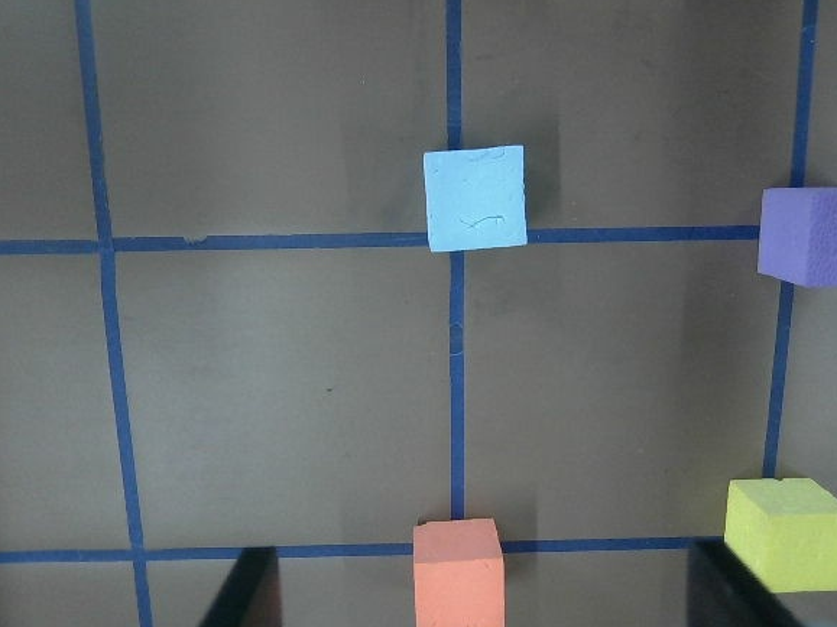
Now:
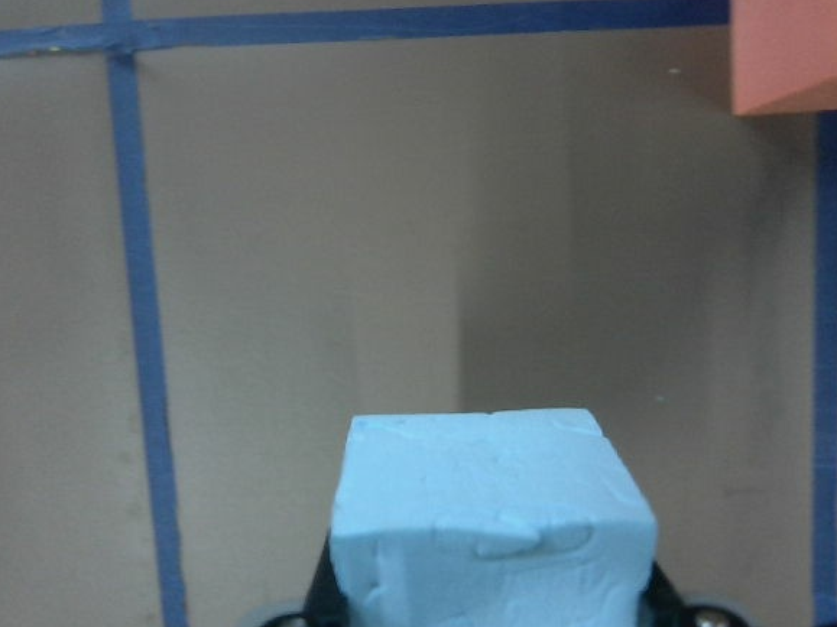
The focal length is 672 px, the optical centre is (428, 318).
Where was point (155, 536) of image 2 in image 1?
[93, 157]
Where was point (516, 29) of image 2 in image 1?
out of view
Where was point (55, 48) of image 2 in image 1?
out of view
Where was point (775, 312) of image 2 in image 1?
[424, 35]
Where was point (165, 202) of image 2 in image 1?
out of view
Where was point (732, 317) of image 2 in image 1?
[401, 37]
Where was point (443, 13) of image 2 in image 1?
out of view
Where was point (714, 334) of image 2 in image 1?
[392, 47]
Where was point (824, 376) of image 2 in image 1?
[452, 73]
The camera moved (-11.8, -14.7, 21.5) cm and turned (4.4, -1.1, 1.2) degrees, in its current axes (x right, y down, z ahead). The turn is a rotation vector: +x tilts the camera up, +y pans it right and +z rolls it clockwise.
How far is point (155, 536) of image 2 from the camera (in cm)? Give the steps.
In image 1: (93, 157)
Lens distortion: small
With the camera's turn undone = (93, 157) rotated by (-4.4, 1.1, -1.2) degrees = (111, 219)
Parallax in y = 219 - 536 = -317 px
Pixels from centre = 219 - 318 = -99 px
Depth = (focal length * move down - pixels from centre * move ahead) / parallax = (672 * (-14.7) - (-99) * 21.5) / (-317) = (-9878.4 - (-2128.5)) / (-317) = -7749.9 / (-317) = 24.4 cm
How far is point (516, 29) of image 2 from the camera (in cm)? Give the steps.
In image 1: out of view, so can't triangulate
Depth ~ 21.9 cm
